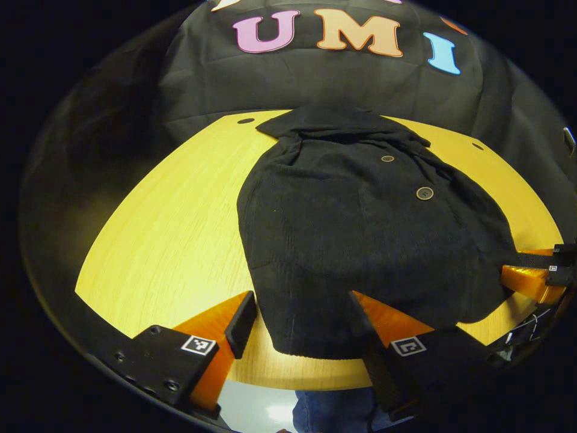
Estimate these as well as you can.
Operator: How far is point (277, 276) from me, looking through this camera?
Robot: 131 mm.
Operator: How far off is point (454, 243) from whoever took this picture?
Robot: 114 mm.
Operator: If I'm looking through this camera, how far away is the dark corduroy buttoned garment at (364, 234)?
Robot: 152 mm.
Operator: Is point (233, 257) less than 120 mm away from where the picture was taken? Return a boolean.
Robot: False
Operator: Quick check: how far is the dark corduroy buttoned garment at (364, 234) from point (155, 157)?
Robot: 908 mm.
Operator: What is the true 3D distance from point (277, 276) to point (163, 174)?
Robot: 304 mm.
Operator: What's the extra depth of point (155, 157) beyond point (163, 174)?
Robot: 386 mm.
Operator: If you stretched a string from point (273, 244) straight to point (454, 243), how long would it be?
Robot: 157 mm.
